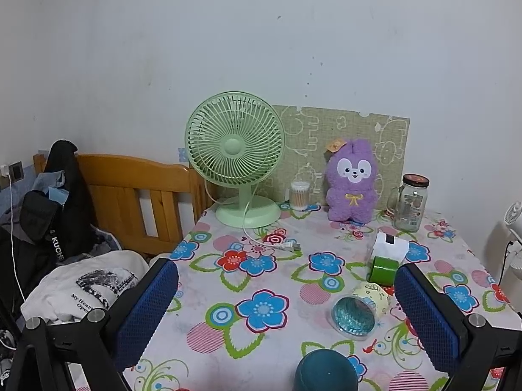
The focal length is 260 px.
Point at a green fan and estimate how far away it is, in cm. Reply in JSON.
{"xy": [233, 132], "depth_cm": 51.2}
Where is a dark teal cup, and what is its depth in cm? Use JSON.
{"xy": [325, 382], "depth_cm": 17.0}
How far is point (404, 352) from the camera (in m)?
0.289
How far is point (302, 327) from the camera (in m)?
0.349
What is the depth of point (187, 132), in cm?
52.6
